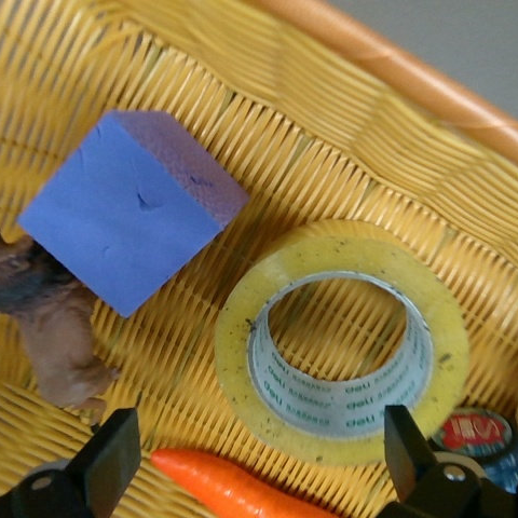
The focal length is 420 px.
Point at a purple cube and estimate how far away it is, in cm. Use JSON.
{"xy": [140, 199], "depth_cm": 15.6}
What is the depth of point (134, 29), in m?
0.193
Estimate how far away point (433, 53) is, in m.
0.200
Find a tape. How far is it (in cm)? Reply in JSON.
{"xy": [325, 421], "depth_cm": 20.7}
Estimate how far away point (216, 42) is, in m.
0.171
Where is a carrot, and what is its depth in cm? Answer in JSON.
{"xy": [231, 493], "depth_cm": 23.7}
